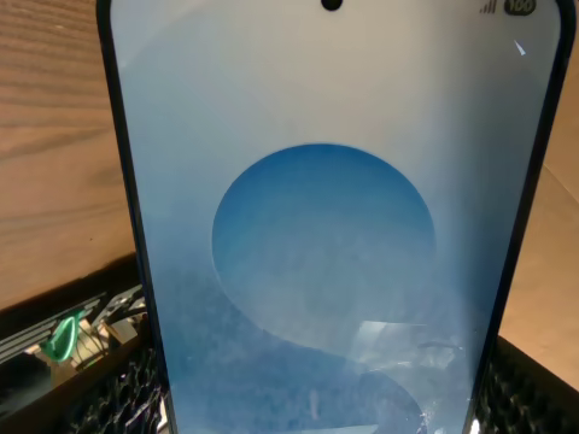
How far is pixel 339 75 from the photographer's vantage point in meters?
0.063

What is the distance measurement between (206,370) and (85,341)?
360 millimetres

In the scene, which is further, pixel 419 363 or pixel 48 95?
pixel 48 95

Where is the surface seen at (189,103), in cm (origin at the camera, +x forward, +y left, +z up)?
(6.9, 1.7, 1.9)

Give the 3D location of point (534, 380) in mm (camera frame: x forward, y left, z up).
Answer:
(67, -45, -30)

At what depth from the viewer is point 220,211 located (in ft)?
0.244

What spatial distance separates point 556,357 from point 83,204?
0.918 m

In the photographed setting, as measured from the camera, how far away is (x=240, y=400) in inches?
3.47

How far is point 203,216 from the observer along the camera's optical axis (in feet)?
0.246

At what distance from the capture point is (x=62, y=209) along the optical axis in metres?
0.252

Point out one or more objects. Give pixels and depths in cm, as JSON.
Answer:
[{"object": "phone", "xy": [333, 277], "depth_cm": 7.7}]

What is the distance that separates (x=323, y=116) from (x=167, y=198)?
33 mm

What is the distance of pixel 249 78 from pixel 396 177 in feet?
0.100

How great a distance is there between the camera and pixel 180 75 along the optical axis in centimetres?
6.7

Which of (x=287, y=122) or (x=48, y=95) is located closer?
(x=287, y=122)

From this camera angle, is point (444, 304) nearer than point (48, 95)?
Yes

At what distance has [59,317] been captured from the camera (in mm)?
358

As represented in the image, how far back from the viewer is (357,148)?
0.068 m
